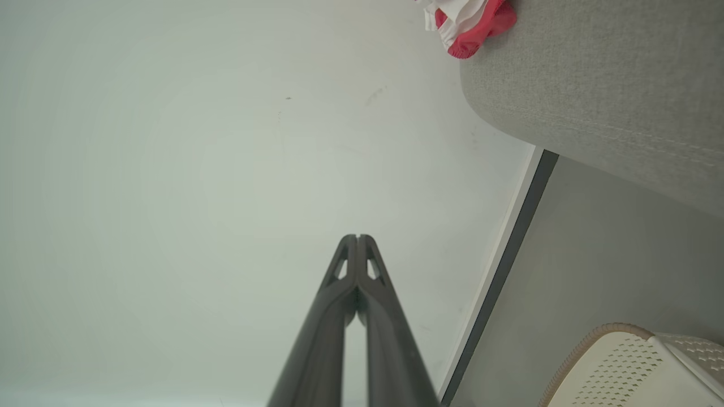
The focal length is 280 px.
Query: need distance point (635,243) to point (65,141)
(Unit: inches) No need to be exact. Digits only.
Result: 42
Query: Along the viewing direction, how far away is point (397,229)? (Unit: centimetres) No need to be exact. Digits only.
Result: 67
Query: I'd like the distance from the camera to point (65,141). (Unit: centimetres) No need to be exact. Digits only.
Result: 53
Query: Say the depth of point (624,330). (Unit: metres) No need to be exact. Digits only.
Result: 0.32
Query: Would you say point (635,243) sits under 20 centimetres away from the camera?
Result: no
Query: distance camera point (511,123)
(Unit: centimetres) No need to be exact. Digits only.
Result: 31
